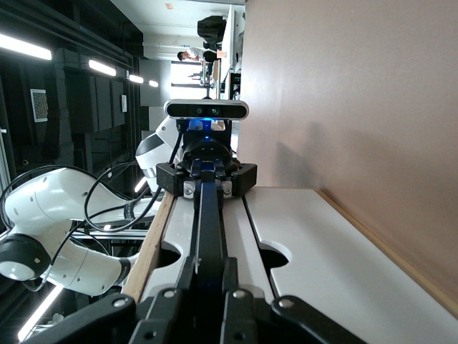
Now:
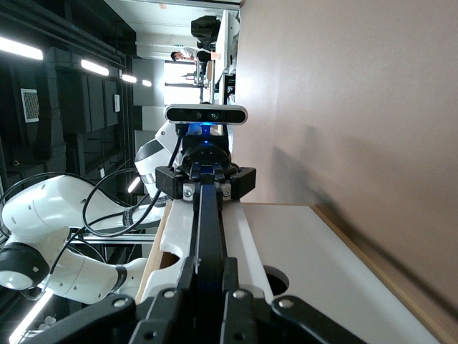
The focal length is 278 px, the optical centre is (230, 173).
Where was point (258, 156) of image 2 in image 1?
[263, 152]
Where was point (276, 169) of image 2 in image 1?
[280, 164]
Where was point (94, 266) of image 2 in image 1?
[97, 259]
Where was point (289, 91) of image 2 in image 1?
[293, 84]
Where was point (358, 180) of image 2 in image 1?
[361, 168]
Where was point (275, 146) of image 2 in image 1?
[279, 142]
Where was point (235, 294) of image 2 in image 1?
on the gripper
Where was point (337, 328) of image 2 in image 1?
on the gripper
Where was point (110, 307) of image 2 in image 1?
on the gripper
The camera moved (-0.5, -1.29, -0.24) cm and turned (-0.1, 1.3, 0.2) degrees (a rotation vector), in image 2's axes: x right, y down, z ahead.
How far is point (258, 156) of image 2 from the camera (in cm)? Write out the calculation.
Match in image 1: (263, 152)
Lens distortion: small
With the camera's turn undone = (263, 152) rotated by (0.1, -1.3, -0.2) degrees = (257, 151)
Parallax in y = 151 − 156 = -5 px, too small to triangulate
Estimated depth ≈ 73.9 cm
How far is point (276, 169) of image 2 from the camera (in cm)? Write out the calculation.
Match in image 1: (280, 164)
Lens distortion: small
With the camera's turn undone = (280, 164) rotated by (0.1, -1.3, -0.2) degrees = (273, 163)
Parallax in y = 163 − 169 = -6 px, too small to triangulate
Estimated depth ≈ 58.1 cm
